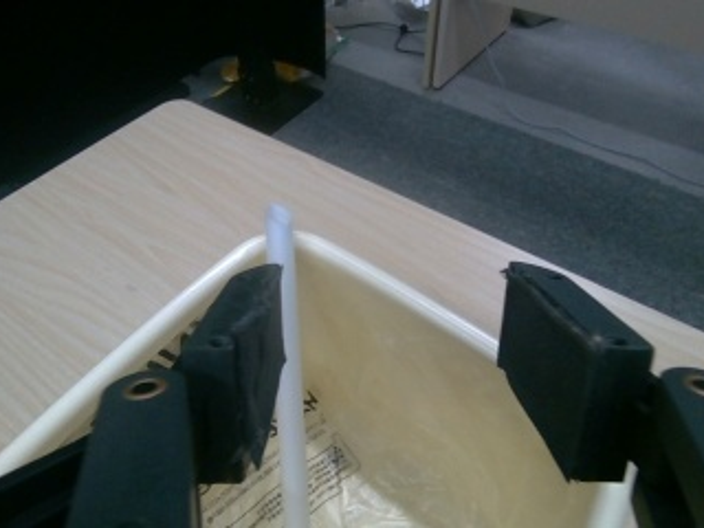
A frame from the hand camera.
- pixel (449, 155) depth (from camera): 1426 mm
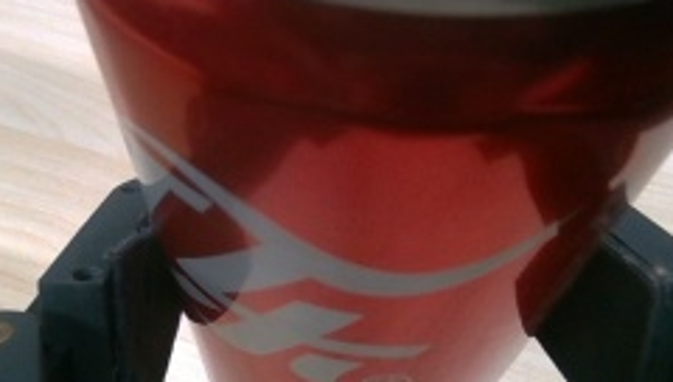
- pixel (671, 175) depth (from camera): 258 mm
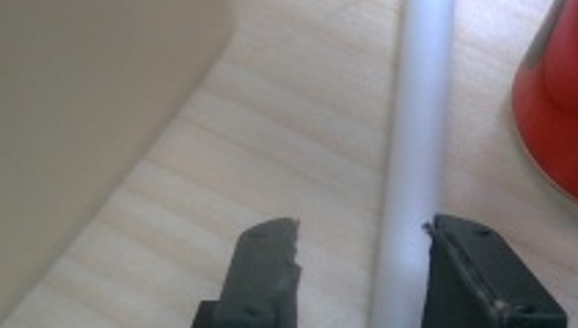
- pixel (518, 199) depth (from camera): 135 mm
